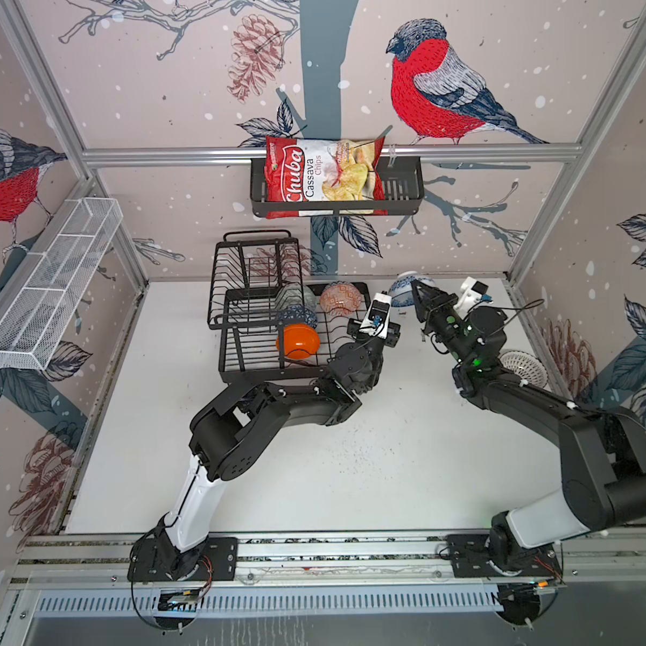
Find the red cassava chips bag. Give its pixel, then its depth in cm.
(297, 169), 90.5 cm
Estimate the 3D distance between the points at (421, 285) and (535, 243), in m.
0.584
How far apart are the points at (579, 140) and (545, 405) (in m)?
0.753
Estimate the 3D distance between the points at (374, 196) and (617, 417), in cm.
64.0
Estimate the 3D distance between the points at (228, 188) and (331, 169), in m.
0.296
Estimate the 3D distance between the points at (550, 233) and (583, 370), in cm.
40.1
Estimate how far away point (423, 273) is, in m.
1.306
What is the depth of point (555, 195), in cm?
105.5
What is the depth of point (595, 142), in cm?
92.8
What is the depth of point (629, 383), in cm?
83.6
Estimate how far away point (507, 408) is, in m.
0.616
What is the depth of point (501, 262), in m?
1.247
